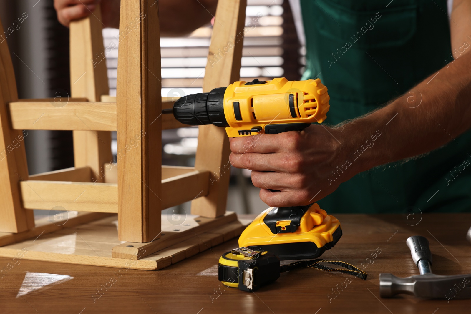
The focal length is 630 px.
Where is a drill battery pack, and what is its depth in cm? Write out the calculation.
Location: (292, 232)
Endpoints: (240, 235), (341, 230)
Span in the image = √((341 - 240)² + (235 - 230)²) = 101 px
Actual span ≈ 12.1 cm
Depth = focal length × actual span / span in the image = 630 × 12.1 / 101 = 75.5 cm
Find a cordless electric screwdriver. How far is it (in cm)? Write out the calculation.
Location: (255, 106)
Endpoints: (162, 111), (328, 101)
Span in the image = √((328 - 162)² + (111 - 101)²) = 166 px
Actual span ≈ 19.5 cm
Depth = focal length × actual span / span in the image = 630 × 19.5 / 166 = 74.0 cm
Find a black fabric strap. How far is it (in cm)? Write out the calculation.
Location: (326, 268)
Endpoints: (281, 266), (367, 274)
Span in the image = √((367 - 281)² + (274 - 266)²) = 86 px
Actual span ≈ 9.9 cm
Depth = focal length × actual span / span in the image = 630 × 9.9 / 86 = 72.5 cm
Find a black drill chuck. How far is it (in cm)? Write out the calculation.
Location: (201, 108)
Endpoints: (173, 111), (223, 106)
Span in the image = √((223 - 173)² + (111 - 106)²) = 50 px
Actual span ≈ 6.2 cm
Depth = focal length × actual span / span in the image = 630 × 6.2 / 50 = 78.1 cm
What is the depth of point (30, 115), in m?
0.822
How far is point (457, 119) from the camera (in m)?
0.854
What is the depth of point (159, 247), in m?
0.791
